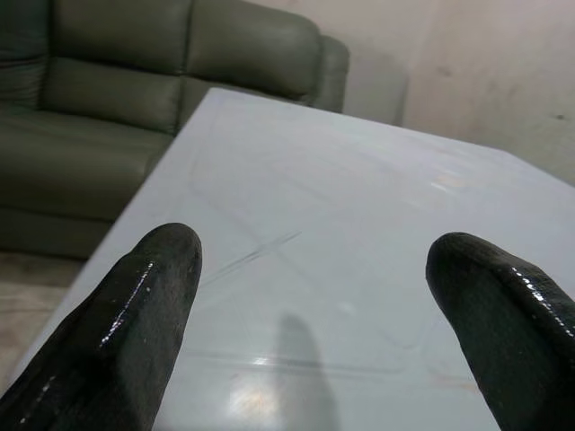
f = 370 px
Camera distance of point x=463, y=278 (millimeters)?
85
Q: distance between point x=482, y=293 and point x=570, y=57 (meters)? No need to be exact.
1.16
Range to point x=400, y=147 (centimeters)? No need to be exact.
68
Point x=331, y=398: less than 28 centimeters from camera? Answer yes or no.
yes
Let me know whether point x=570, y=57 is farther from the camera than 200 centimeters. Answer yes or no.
no
